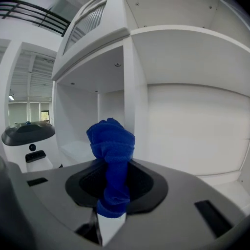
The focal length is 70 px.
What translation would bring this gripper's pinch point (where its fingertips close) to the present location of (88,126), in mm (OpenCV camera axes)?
(-168, -44, 242)

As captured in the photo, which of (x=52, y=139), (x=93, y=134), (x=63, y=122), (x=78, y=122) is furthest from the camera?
(x=52, y=139)

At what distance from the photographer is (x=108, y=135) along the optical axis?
3.67 inches

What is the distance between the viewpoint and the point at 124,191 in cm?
8.5

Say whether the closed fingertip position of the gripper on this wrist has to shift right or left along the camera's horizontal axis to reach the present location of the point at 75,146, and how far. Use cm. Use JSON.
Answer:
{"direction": "left", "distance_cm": 16.3}

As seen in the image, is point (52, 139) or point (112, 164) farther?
point (52, 139)

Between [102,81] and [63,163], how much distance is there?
361mm

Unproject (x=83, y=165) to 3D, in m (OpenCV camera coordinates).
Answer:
(-0.048, 0.048, 0.073)

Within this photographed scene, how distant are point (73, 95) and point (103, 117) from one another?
0.205 meters

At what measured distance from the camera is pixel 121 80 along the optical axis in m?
0.229

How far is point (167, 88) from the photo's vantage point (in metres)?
0.289

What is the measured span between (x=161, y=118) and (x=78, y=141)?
0.381m

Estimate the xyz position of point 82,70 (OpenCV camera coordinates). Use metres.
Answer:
(-0.110, -0.145, 0.149)

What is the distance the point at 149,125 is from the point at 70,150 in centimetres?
33.5

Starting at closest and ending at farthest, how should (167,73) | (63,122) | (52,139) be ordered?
1. (167,73)
2. (63,122)
3. (52,139)

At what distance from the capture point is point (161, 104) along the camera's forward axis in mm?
311

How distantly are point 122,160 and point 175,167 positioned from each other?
14.85 inches

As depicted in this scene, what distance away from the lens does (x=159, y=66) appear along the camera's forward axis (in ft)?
0.528

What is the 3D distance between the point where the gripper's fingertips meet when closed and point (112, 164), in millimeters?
25

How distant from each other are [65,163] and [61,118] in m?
0.190

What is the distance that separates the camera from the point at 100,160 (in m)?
0.088

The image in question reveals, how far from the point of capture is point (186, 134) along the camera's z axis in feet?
0.905

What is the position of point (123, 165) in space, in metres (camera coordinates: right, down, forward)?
(-0.001, 0.049, 0.084)

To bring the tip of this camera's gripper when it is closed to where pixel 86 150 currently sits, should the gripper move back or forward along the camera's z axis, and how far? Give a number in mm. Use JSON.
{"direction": "forward", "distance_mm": 105}

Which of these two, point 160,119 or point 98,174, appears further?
point 160,119

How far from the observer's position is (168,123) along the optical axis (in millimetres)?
306

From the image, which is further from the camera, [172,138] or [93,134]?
[172,138]
